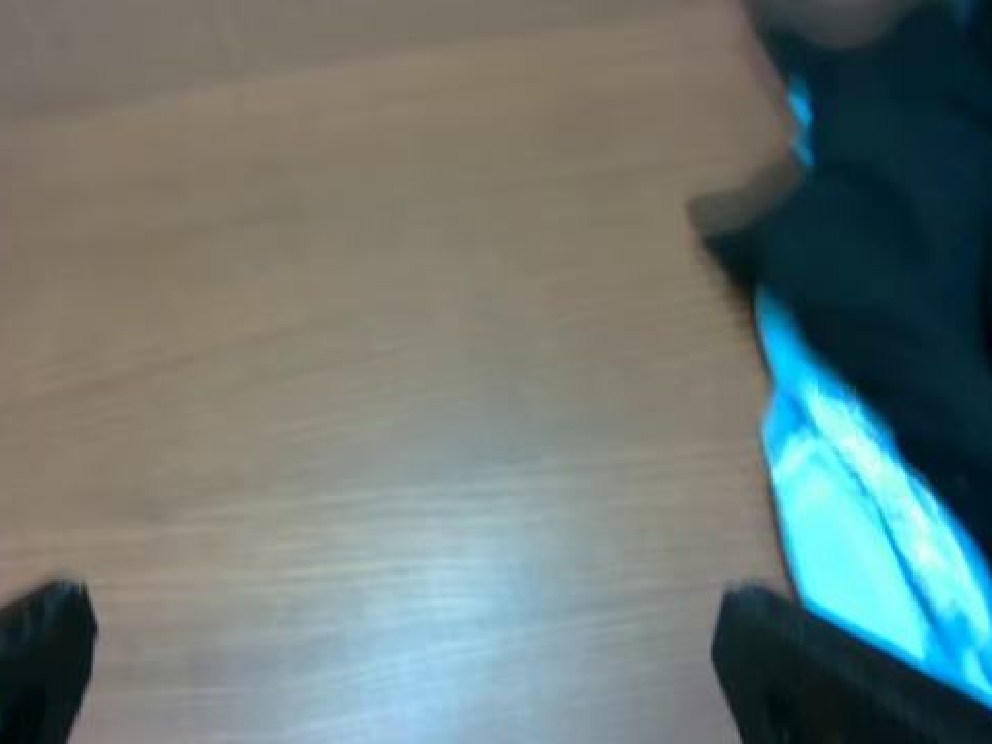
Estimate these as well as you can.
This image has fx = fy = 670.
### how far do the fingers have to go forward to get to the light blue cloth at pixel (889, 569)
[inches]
6.7 inches

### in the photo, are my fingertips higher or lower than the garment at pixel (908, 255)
lower

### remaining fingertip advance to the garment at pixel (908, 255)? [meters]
0.289 meters

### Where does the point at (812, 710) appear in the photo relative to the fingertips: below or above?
below

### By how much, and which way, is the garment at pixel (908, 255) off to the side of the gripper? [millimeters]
right 276 millimeters

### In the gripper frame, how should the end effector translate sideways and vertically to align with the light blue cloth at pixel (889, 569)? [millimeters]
right 224 millimeters, then down 140 millimeters

